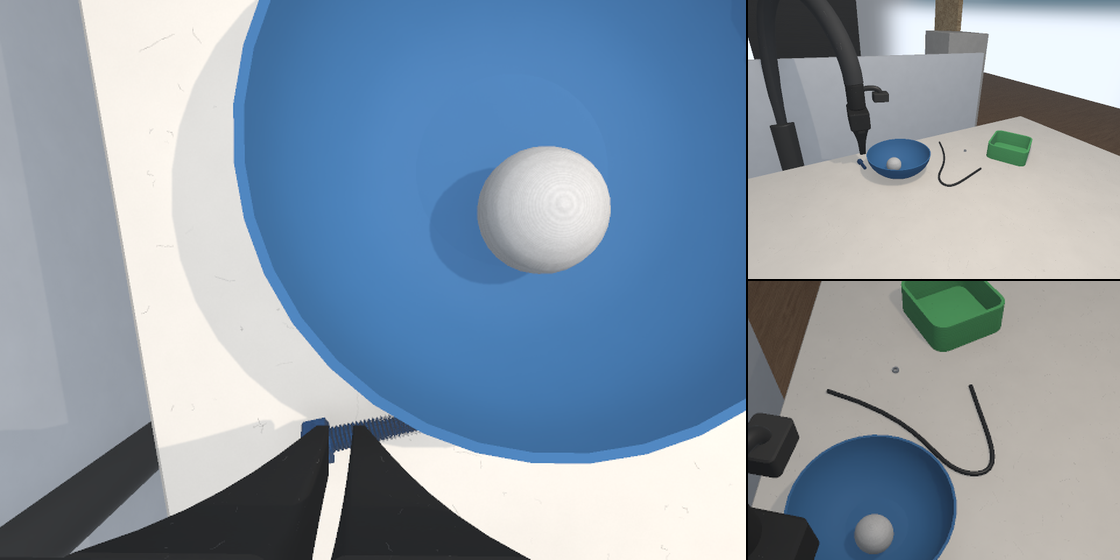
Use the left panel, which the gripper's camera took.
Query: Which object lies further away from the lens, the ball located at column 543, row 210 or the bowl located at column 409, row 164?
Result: The bowl.
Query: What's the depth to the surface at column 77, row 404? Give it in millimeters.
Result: 679 millimeters.
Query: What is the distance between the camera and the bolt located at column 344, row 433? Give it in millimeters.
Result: 191 millimeters.
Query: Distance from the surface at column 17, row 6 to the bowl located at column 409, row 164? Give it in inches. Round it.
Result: 30 inches.
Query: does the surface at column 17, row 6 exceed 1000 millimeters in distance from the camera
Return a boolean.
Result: False
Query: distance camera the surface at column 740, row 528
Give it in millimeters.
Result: 201 millimeters.
